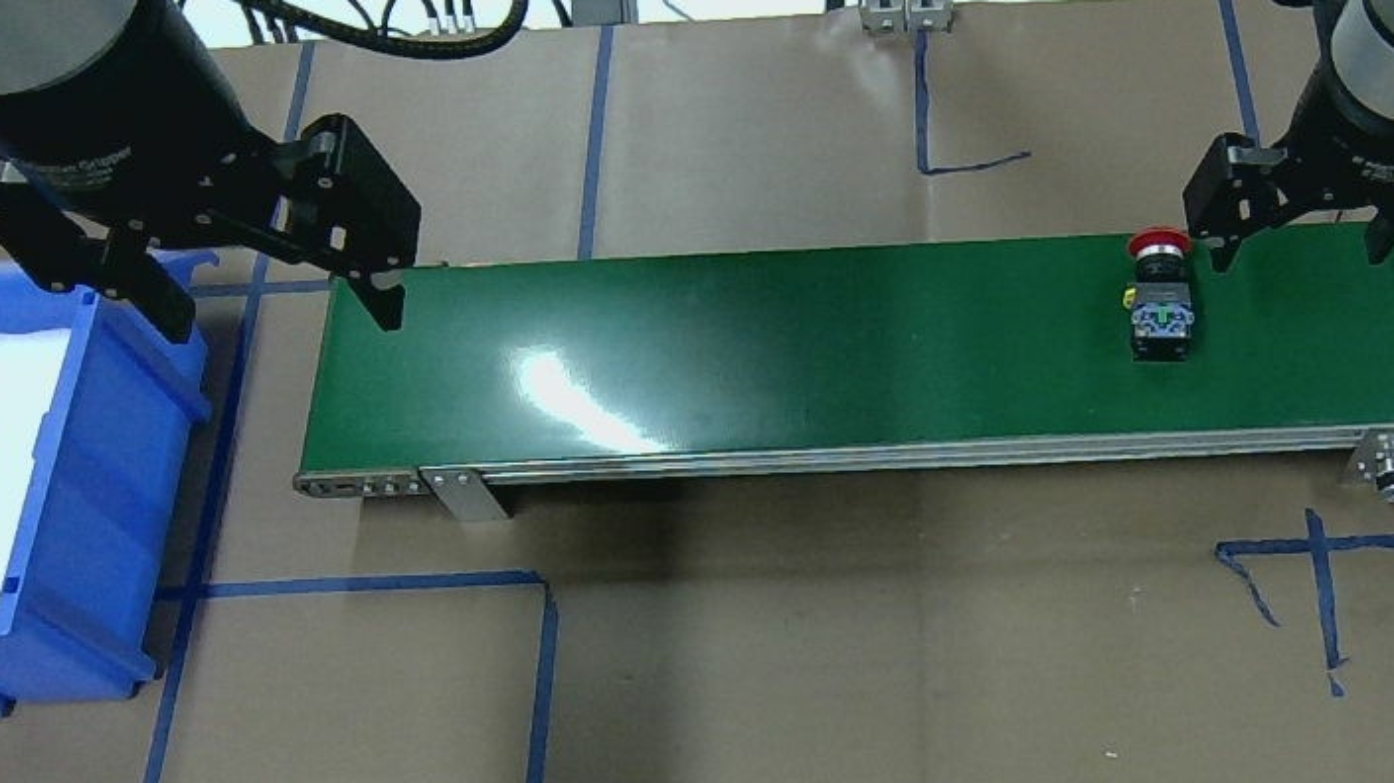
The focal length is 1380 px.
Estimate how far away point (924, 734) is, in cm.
83.9
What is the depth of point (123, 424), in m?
0.88
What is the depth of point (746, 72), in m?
1.06
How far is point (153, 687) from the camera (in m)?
0.87
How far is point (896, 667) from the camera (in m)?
0.85
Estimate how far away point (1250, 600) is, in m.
0.86
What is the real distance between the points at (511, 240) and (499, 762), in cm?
39.5
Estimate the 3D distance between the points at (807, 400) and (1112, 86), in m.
0.38
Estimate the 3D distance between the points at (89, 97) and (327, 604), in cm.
50.9
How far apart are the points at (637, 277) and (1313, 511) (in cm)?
46.3
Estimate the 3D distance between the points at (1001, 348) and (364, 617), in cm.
44.5
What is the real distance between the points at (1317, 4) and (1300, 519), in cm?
33.4
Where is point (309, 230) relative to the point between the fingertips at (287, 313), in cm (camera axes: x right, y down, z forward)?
3.6, -1.9, -6.4
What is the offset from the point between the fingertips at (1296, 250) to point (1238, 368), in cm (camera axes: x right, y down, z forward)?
-1.9, 5.9, 5.9
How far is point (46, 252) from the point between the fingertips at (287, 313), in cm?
9.0
